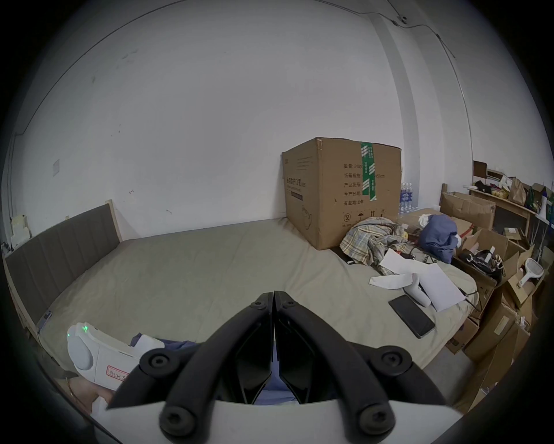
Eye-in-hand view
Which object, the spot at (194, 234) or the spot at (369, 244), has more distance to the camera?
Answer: spot at (194, 234)
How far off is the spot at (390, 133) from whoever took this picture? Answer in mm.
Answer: 1272
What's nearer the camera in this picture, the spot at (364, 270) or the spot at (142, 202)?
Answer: spot at (364, 270)
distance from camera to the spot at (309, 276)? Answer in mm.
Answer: 553
